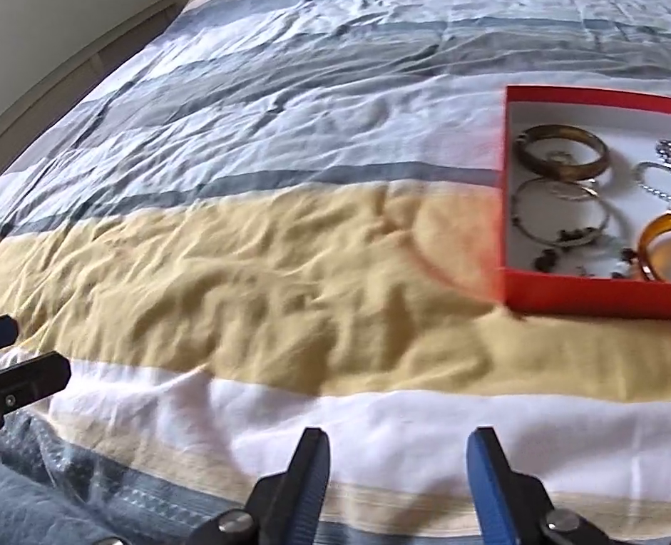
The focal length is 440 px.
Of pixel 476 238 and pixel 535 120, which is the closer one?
pixel 476 238

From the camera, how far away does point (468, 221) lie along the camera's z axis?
0.928 ft

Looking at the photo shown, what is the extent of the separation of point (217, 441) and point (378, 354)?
4.03 inches

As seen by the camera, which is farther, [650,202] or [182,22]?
[182,22]

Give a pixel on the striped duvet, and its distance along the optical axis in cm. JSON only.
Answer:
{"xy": [299, 287], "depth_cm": 27.6}

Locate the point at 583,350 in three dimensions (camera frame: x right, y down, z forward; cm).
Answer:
(12.6, 3.8, 19.5)

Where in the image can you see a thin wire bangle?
[561, 207]

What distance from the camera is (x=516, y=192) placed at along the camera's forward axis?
11.32 inches

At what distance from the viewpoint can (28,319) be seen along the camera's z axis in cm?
37.0

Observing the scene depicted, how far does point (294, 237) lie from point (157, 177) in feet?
0.787

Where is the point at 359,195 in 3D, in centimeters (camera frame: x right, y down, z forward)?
(1.7, -5.7, 32.6)

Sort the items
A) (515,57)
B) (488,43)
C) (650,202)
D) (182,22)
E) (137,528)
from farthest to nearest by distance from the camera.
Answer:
1. (182,22)
2. (488,43)
3. (515,57)
4. (650,202)
5. (137,528)

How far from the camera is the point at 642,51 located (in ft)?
1.364

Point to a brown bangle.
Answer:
(561, 150)

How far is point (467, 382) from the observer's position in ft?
0.687

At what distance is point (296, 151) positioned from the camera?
0.399 metres

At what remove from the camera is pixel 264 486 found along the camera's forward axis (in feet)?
0.287

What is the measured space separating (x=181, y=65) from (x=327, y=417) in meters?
0.844

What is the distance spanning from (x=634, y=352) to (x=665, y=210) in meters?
0.132

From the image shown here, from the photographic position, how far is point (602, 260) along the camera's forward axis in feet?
0.772
